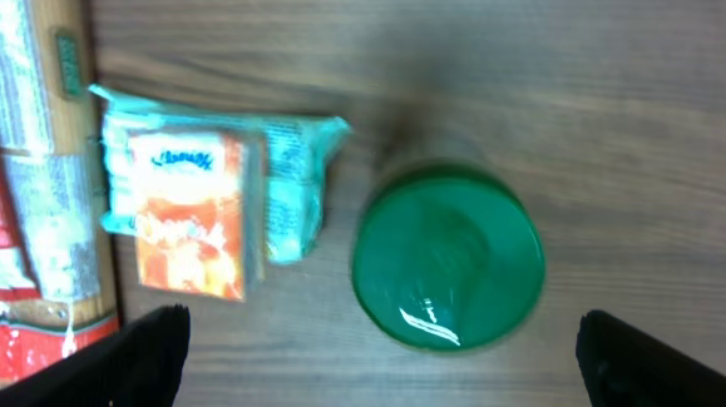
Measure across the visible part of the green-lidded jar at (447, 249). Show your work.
Real size ≈ 6.5 cm
Endpoints: (373, 319), (511, 190)
Size in pixels = √((511 − 373)² + (319 − 190)²) = 189 px
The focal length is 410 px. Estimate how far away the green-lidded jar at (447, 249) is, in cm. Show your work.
Depth = focal length × real size / size in pixels = 410 × 6.5 / 189 = 14.1 cm
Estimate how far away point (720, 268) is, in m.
0.22
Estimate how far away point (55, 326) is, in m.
0.22
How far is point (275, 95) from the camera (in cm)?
20.8
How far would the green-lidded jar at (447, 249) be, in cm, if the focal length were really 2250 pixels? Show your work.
Depth = focal length × real size / size in pixels = 2250 × 6.5 / 189 = 77.4 cm
